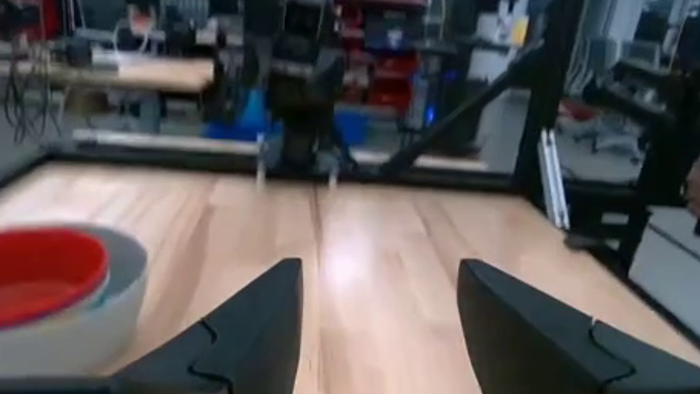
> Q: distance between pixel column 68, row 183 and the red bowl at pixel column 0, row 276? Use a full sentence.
The real-world distance between pixel column 68, row 183 and the red bowl at pixel column 0, row 276 is approximately 31.6 centimeters.
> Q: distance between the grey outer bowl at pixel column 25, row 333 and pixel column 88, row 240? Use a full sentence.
The real-world distance between the grey outer bowl at pixel column 25, row 333 and pixel column 88, row 240 is approximately 9.7 centimeters.
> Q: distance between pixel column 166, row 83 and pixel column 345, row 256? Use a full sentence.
The real-world distance between pixel column 166, row 83 and pixel column 345, row 256 is approximately 167.8 centimeters.
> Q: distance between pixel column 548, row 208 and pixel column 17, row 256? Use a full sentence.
The real-world distance between pixel column 548, row 208 and pixel column 17, row 256 is approximately 64.4 centimeters.
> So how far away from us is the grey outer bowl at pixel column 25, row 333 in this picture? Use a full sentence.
The grey outer bowl at pixel column 25, row 333 appears at a camera distance of 27.6 centimeters.
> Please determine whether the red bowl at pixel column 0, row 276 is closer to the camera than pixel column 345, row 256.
Yes.
